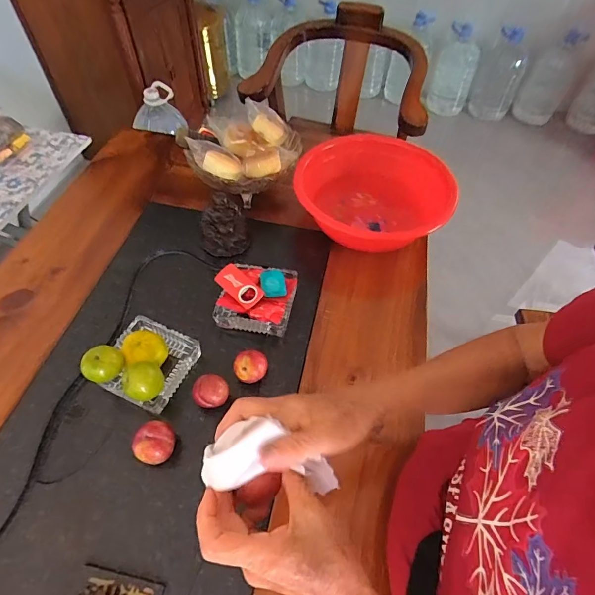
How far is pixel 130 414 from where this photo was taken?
0.570 meters

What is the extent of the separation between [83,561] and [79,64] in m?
1.685

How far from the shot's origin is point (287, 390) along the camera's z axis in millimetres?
598

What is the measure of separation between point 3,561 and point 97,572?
0.115 meters

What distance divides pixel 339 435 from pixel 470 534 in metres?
0.118

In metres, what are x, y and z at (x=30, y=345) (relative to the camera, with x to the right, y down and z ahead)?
(-0.418, 0.075, 0.612)

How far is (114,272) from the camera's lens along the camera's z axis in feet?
2.274

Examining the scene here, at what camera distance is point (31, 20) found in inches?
55.77

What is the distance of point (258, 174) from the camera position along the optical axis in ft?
2.399

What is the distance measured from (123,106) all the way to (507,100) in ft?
7.045

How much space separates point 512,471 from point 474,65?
2.651m

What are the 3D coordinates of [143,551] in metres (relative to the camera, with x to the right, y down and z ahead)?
(-0.188, 0.310, 0.475)

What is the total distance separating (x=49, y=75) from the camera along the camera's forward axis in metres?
1.620

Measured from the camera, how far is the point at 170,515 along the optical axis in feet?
1.637

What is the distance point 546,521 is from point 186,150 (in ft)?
2.479

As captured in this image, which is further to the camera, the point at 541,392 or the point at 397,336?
the point at 397,336

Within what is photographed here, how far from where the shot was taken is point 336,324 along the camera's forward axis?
0.651 metres

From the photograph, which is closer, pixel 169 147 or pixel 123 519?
pixel 123 519

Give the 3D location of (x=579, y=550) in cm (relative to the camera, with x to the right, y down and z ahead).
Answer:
(15.0, 13.5, 20.7)

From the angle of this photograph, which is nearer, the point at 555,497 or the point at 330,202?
the point at 555,497

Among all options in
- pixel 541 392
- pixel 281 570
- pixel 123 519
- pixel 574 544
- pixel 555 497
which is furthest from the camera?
pixel 123 519

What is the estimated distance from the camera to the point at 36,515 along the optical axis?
1.625ft

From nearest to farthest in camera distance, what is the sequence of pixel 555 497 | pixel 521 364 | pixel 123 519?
pixel 555 497 → pixel 521 364 → pixel 123 519
